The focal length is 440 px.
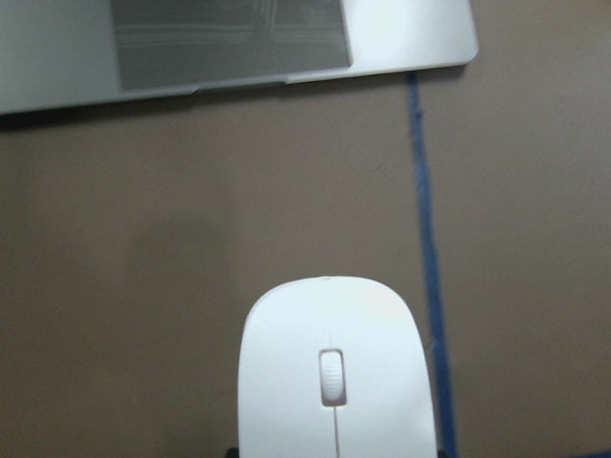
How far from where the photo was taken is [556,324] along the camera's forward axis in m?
0.280

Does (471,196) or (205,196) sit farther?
(471,196)

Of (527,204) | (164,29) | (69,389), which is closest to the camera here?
(69,389)

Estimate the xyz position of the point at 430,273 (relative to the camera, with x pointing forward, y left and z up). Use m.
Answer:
(0.273, -0.076, -0.026)

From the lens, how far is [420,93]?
11.23 inches

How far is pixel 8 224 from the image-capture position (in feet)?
0.802

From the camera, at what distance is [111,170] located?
10.02 inches

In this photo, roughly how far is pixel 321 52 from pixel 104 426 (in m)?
0.249

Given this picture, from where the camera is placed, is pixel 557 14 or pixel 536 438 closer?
pixel 536 438

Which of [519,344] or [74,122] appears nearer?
[74,122]

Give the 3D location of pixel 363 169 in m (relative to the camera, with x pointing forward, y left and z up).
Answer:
(0.275, -0.035, 0.039)

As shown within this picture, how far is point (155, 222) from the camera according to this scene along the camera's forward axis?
0.255m

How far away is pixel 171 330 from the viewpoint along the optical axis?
249 millimetres

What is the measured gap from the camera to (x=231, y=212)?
0.261 metres

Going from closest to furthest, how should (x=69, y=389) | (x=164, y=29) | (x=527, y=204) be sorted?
(x=69, y=389)
(x=164, y=29)
(x=527, y=204)

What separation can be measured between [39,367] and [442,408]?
22.8 centimetres

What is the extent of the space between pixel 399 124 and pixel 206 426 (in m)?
0.212

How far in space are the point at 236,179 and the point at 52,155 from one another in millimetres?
104

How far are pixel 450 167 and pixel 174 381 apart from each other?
8.23 inches

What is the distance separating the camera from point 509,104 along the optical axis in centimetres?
29.3

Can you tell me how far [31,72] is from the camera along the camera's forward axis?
25.4 centimetres

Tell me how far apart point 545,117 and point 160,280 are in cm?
26.7

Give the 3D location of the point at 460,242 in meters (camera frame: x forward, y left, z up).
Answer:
(0.278, -0.097, -0.007)
